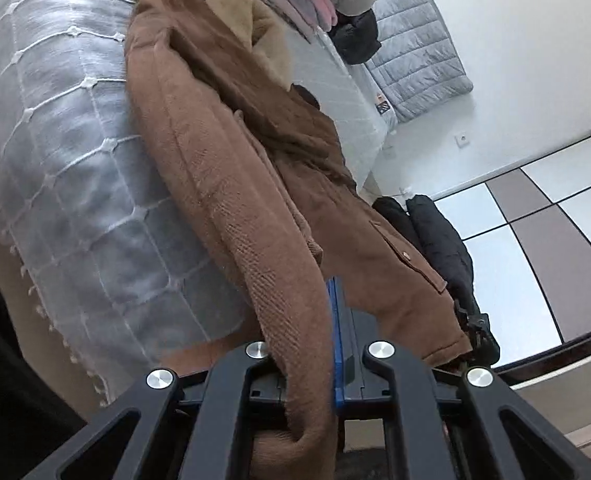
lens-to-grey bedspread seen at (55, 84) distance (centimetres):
21.7
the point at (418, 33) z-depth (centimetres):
164.3
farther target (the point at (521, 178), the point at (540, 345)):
point at (521, 178)
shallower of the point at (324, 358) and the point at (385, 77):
point at (324, 358)
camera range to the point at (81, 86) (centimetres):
24.0
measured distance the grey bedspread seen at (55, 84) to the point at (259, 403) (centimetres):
32.2
